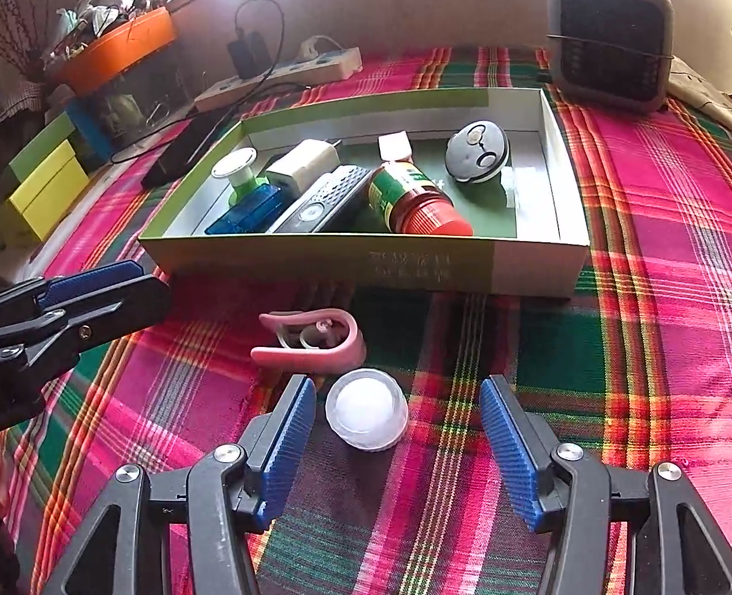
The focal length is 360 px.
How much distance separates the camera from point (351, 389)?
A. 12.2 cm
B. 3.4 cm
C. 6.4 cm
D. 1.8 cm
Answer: A.
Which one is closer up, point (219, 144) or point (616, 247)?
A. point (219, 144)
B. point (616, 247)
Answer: B.
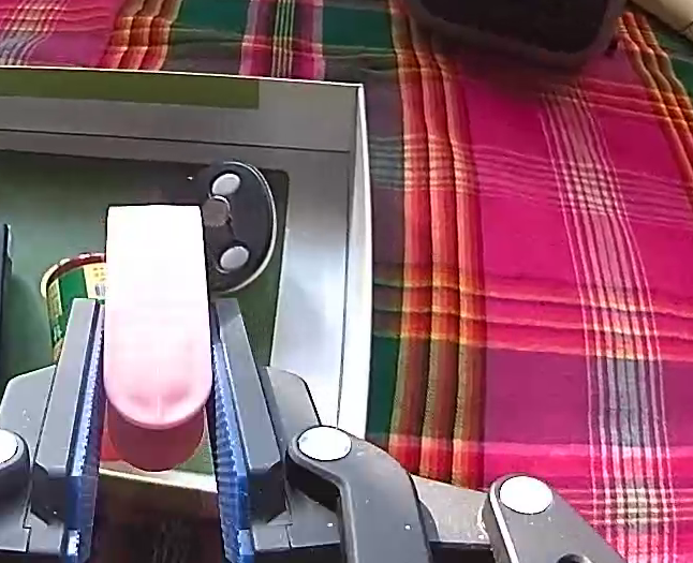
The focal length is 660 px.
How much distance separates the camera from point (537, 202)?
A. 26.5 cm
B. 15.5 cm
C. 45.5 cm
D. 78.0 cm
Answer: A.
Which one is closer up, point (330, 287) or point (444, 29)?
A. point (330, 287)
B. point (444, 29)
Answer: A.
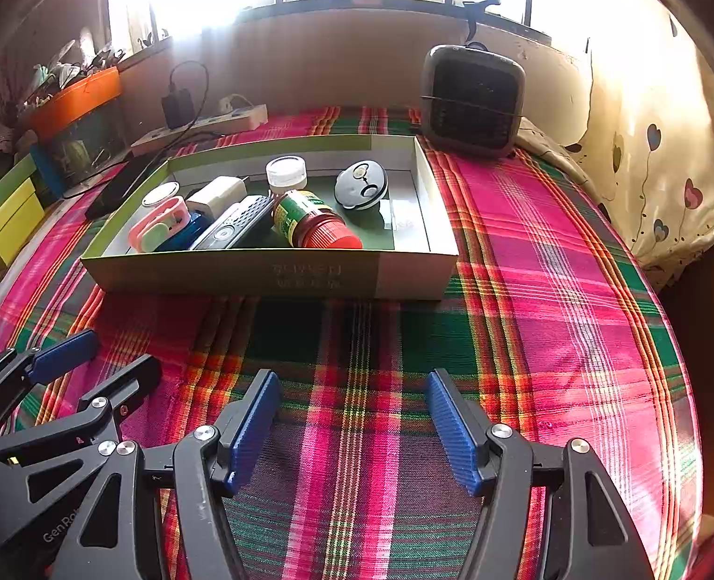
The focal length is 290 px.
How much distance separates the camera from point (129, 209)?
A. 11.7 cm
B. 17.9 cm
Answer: B.
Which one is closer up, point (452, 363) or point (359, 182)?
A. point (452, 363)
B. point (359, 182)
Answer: A.
